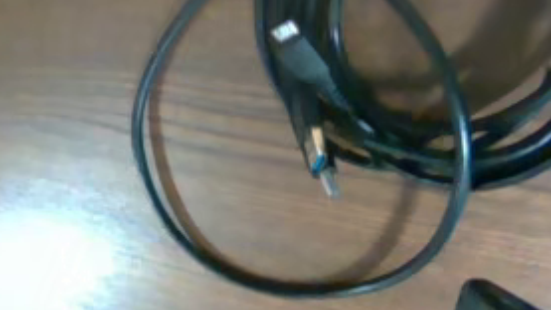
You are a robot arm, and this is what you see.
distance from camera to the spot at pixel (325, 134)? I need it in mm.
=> 296 mm.
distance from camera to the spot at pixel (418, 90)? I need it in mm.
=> 285 mm.
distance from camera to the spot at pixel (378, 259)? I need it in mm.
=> 312 mm.
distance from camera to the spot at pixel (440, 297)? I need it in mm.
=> 306 mm.
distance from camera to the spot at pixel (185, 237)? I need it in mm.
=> 347 mm.
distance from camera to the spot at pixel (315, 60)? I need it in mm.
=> 283 mm.
